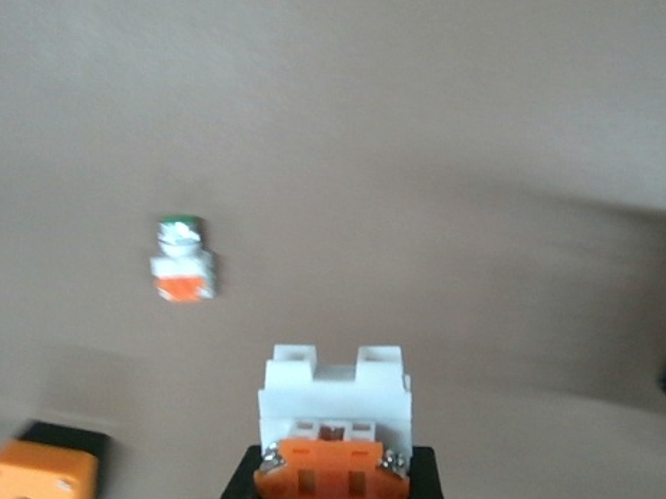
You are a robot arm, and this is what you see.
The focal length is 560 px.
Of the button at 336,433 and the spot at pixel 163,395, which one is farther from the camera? Probably the spot at pixel 163,395.
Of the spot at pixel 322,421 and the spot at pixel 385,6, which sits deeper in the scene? Probably the spot at pixel 385,6.
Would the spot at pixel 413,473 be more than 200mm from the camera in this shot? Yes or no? no
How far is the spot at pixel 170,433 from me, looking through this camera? The spot at pixel 170,433 sits about 500mm away.
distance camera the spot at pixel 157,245 461mm.
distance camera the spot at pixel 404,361 475mm.
